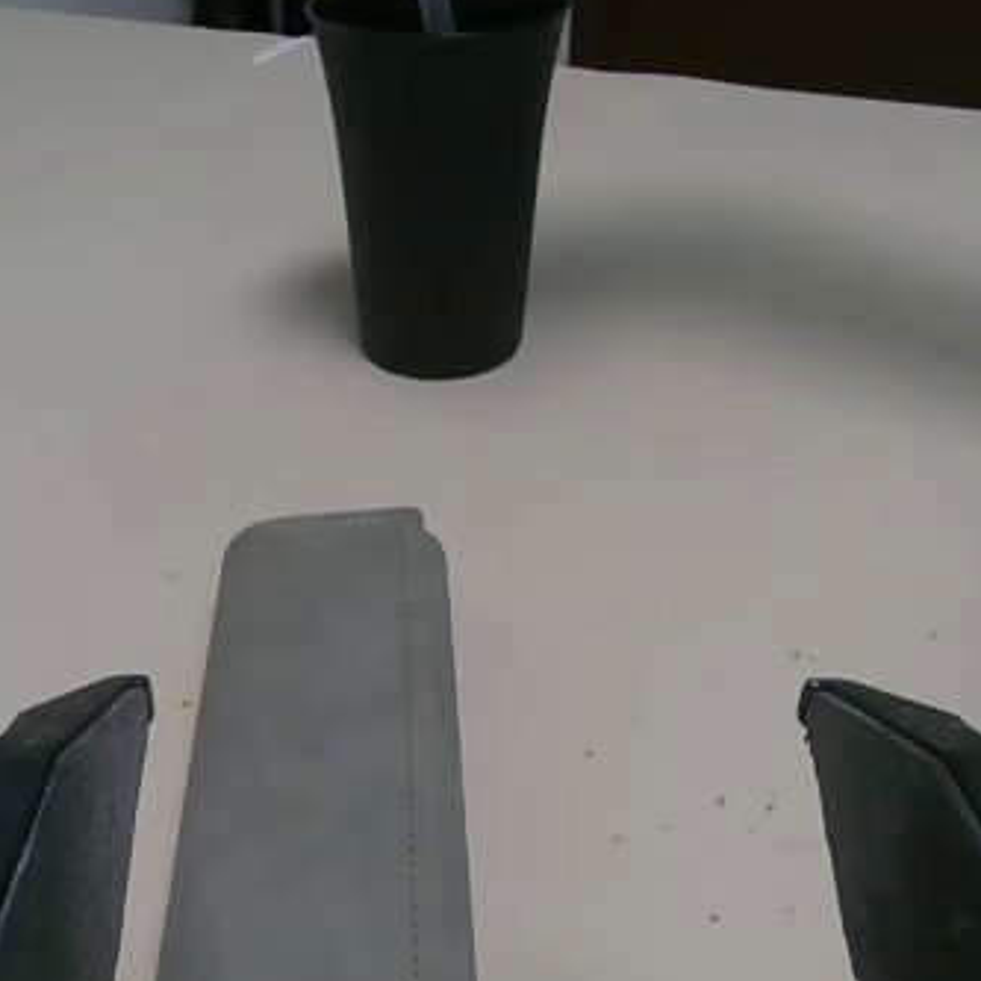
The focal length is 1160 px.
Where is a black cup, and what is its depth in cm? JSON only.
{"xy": [437, 113], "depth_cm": 34.3}
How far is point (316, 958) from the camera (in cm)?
20.3
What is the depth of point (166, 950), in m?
0.211
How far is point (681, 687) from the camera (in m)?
0.287
